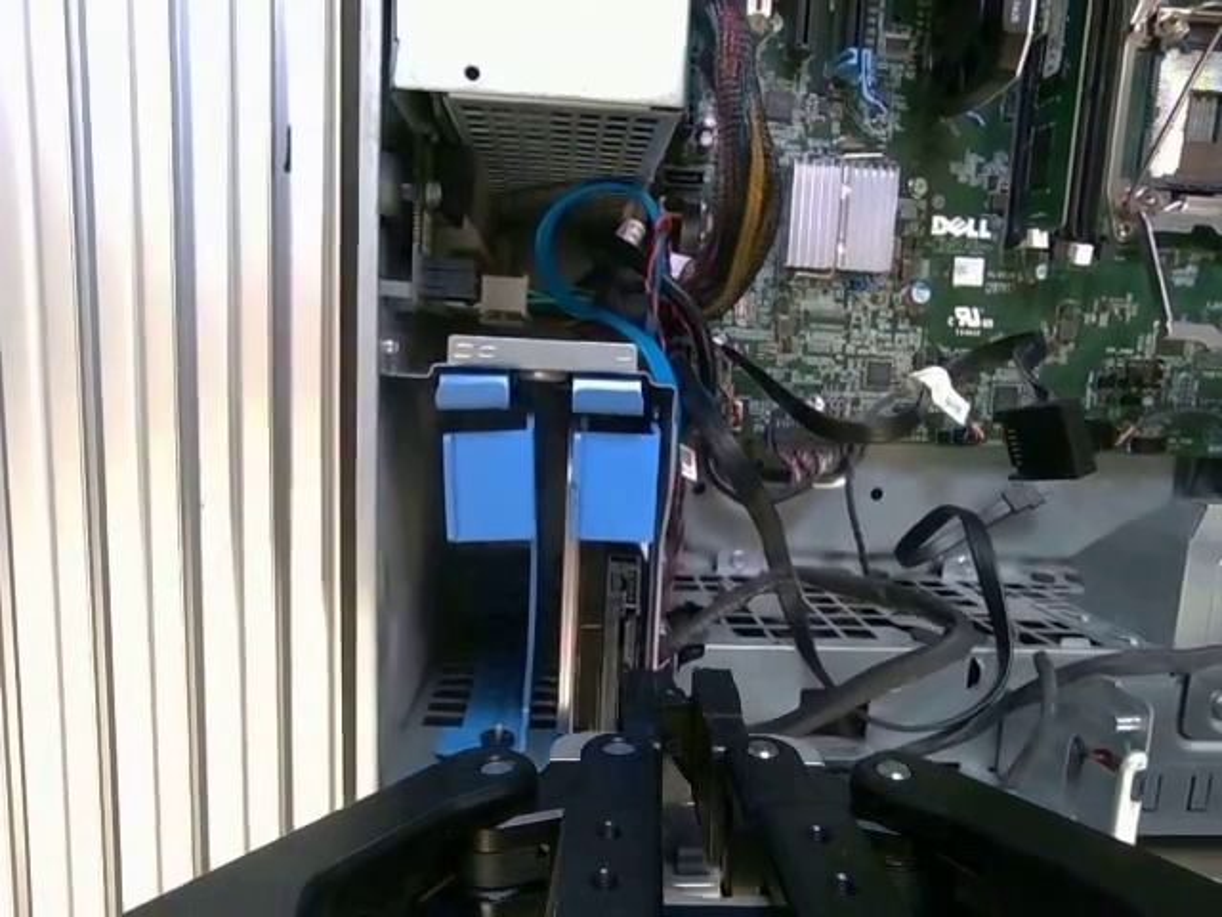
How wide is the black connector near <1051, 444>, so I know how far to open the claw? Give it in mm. ~14 mm.
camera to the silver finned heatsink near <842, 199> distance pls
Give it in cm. ~30 cm.
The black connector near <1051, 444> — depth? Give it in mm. ~134 mm.
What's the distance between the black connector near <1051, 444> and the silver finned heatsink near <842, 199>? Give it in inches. ~8 in.
